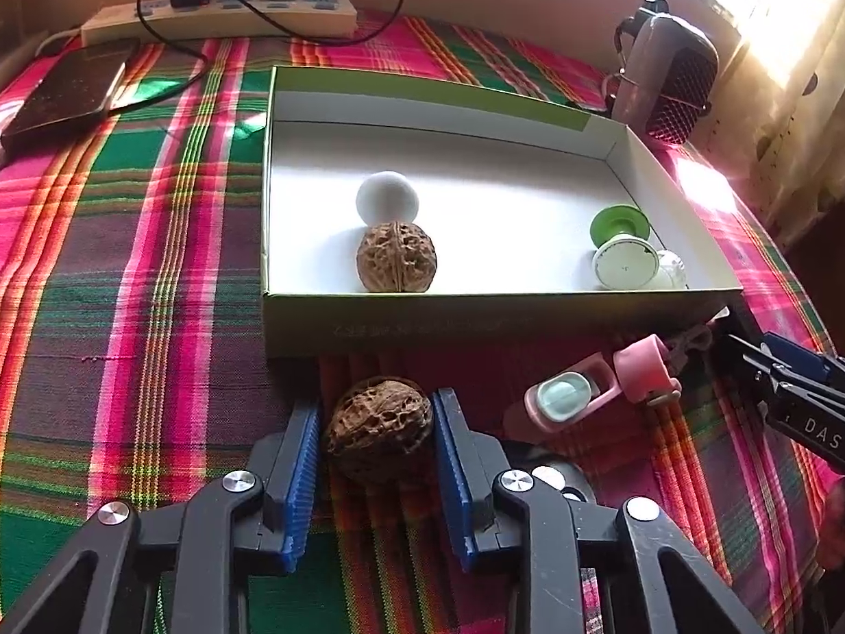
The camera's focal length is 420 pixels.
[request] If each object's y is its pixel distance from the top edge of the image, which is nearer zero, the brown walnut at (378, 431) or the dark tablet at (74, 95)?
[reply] the dark tablet
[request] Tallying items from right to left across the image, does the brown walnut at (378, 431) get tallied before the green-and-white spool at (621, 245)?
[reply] no
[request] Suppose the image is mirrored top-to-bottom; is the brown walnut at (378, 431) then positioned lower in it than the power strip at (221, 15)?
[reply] no
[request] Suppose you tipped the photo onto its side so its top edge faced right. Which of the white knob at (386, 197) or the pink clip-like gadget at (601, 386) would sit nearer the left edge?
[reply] the pink clip-like gadget
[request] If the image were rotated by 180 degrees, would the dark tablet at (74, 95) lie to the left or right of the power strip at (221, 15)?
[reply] right
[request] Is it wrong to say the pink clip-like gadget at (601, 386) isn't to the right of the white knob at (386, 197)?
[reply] yes
